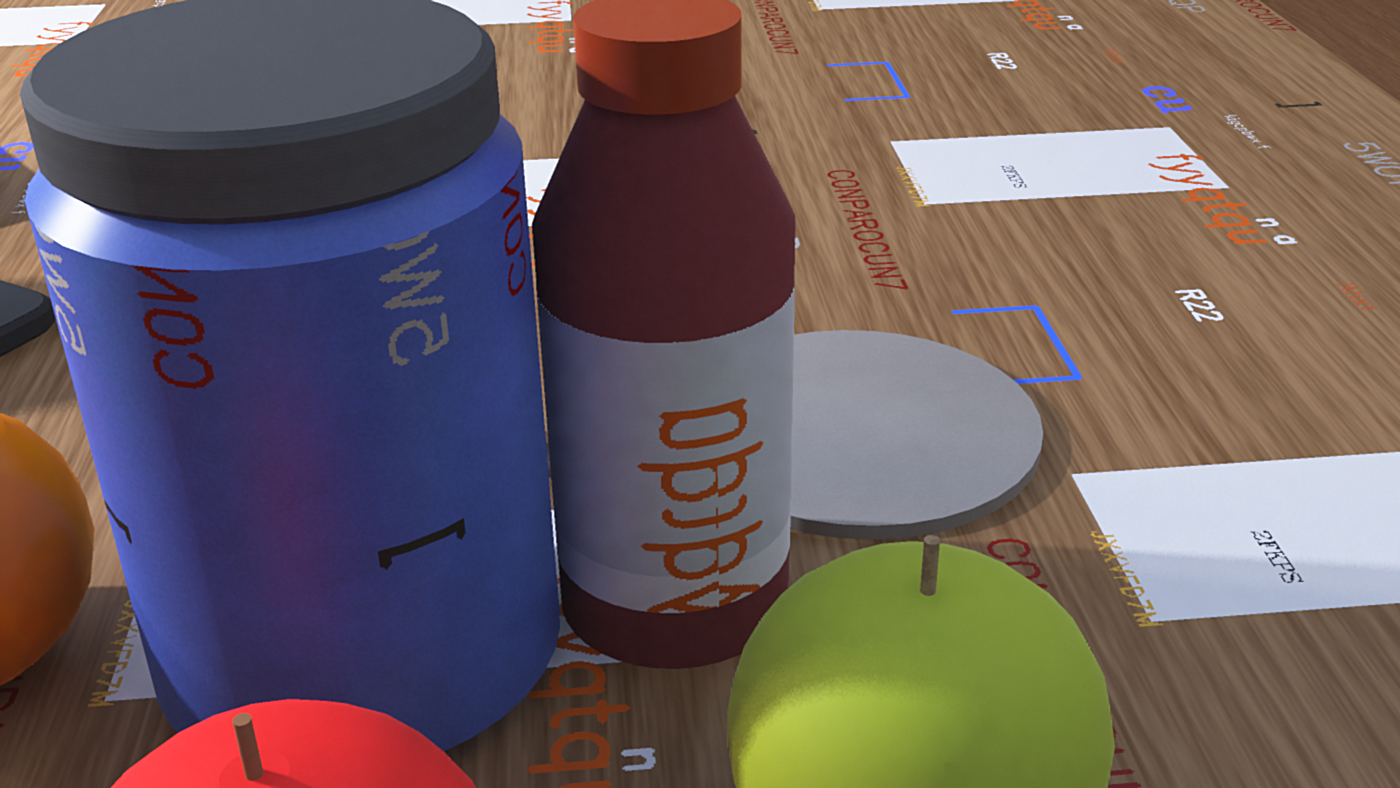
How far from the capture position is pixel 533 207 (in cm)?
51.9

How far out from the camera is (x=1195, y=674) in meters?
0.314

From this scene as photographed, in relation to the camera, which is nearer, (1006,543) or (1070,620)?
(1070,620)

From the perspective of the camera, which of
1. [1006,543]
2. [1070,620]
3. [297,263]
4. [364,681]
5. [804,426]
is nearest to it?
[297,263]

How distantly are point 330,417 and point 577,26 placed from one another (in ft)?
0.265

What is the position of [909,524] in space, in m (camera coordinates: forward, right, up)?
(0.354, 0.049, -0.030)

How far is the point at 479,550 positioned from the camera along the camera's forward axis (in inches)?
10.85

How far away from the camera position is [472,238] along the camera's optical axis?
24.9 cm

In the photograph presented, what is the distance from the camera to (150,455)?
0.252 metres

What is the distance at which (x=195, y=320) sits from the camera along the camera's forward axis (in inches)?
9.24

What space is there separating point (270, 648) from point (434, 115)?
99 millimetres

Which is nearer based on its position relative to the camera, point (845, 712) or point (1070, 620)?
point (845, 712)

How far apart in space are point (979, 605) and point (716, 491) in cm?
7.0

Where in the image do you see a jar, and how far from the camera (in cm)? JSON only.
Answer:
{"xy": [305, 351], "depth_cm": 23.9}

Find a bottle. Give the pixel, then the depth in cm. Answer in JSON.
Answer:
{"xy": [666, 341], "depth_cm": 27.7}

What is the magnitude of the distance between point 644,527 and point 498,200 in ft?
0.254

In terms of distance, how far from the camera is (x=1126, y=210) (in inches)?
20.06

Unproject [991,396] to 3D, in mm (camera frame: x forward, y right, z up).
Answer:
(401, 77, -1)

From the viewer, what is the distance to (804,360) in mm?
419
